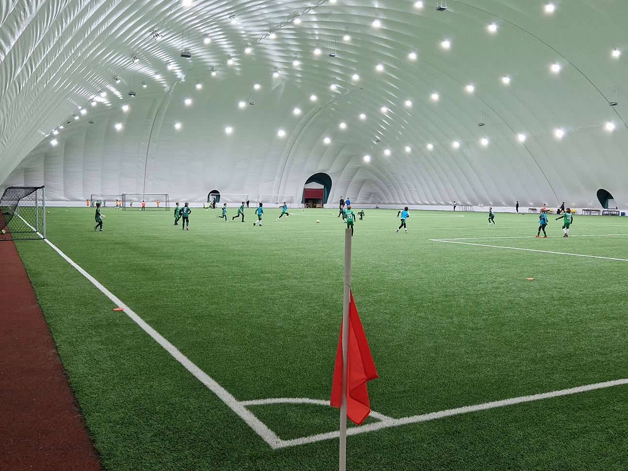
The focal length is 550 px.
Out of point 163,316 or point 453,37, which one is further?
point 453,37

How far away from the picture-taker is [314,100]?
69.1 metres

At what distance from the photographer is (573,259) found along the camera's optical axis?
17.3 metres

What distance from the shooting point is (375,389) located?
5.79 metres

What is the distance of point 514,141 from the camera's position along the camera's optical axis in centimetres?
5206

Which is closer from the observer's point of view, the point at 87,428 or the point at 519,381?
the point at 87,428

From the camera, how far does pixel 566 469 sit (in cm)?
404

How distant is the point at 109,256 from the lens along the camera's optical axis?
18.2 metres

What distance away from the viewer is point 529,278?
13.5m

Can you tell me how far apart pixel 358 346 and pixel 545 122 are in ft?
162

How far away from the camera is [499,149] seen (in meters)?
54.8

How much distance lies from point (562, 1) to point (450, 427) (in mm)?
35477

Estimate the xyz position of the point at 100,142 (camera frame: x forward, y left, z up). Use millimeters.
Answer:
(68531, 26621, 11640)

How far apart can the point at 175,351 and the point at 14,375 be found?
1.82 metres

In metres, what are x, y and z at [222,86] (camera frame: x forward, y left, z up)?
(63.73, 10.63, 17.44)

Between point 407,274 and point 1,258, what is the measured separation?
12929 mm

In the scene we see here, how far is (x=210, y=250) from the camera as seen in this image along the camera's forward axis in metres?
20.2

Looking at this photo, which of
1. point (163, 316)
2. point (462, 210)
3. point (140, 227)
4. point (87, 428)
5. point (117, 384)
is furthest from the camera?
point (462, 210)

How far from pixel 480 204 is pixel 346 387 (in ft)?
214

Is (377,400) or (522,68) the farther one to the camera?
(522,68)

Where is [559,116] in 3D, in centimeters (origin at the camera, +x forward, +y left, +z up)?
(4538, -2054, 996)

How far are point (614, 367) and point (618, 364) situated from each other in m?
0.16

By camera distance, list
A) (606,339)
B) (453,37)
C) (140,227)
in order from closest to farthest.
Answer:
(606,339) → (140,227) → (453,37)
